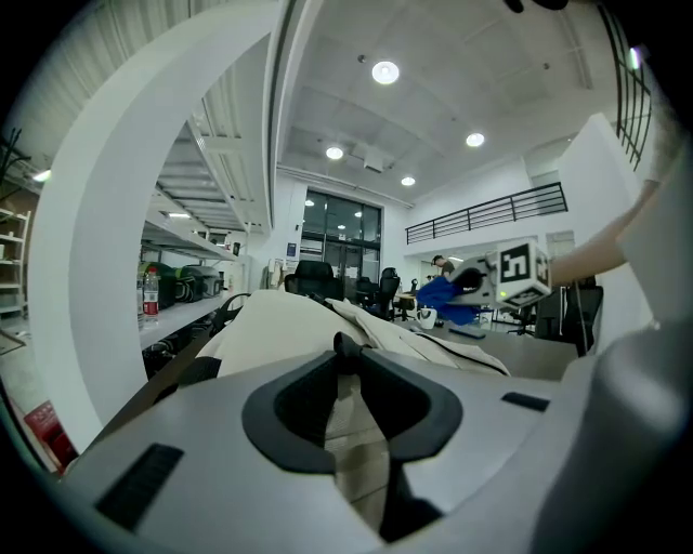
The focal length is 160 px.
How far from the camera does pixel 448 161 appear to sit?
16.062 feet

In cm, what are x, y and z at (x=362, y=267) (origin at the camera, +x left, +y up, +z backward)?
(-65.0, 13.0, -688.0)

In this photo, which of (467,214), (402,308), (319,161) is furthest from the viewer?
(319,161)

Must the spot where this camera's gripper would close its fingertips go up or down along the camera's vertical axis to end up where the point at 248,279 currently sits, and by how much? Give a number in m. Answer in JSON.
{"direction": "down", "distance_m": 0.235}

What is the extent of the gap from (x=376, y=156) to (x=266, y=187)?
4215 millimetres

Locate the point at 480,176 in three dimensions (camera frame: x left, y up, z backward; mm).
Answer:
(-4694, 3316, -4314)

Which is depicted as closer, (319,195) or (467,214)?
(467,214)

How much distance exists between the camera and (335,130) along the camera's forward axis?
14.462ft

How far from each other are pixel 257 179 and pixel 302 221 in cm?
360.6

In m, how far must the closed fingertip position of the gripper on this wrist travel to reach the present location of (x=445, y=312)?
0.276

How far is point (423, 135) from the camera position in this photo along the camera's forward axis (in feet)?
13.679

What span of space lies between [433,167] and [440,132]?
1618 millimetres

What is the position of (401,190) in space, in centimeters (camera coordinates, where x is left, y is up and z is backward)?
(-251.0, 370.2, -690.7)

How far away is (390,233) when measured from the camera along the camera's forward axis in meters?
7.077

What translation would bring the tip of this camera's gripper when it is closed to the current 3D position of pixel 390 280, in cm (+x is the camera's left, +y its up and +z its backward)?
(-64.5, -9.7, -228.7)

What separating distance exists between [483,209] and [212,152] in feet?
22.025

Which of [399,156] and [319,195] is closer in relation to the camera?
[399,156]

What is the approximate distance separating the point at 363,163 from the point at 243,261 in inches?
215.45

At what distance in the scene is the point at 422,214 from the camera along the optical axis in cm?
667.4

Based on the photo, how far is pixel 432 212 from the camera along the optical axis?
618.9 centimetres

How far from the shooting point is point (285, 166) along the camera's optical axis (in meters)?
4.877

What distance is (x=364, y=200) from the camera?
6686mm

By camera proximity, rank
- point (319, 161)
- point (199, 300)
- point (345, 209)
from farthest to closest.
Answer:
point (345, 209)
point (319, 161)
point (199, 300)

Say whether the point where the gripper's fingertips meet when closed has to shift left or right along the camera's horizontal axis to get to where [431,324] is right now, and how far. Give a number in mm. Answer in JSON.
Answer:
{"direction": "right", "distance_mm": 416}

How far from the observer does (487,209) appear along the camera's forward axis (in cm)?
406.7

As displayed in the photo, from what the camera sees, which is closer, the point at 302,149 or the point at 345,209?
the point at 302,149

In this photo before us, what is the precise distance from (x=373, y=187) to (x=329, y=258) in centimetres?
351.3
